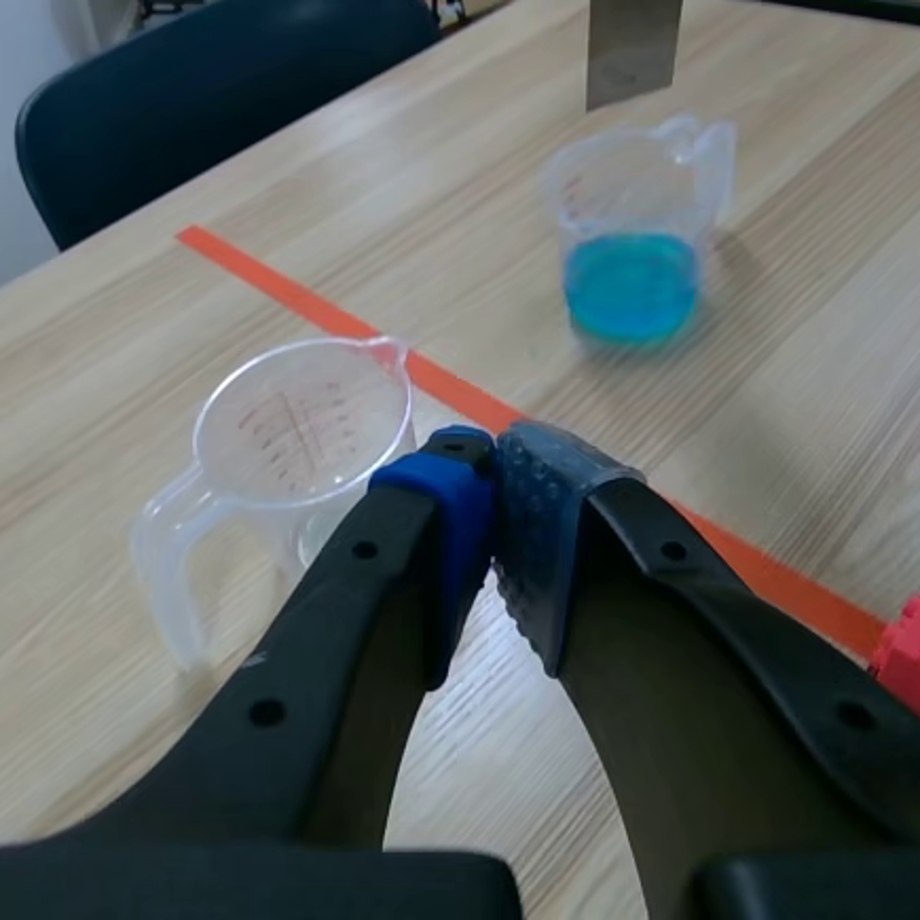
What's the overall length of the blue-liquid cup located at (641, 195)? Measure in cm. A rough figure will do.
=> 12 cm.
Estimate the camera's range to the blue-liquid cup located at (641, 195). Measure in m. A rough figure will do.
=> 0.47 m.
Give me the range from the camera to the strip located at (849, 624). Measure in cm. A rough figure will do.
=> 33 cm.
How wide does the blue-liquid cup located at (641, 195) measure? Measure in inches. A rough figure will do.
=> 3 in.
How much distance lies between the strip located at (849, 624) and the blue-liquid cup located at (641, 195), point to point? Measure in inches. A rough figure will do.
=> 10 in.
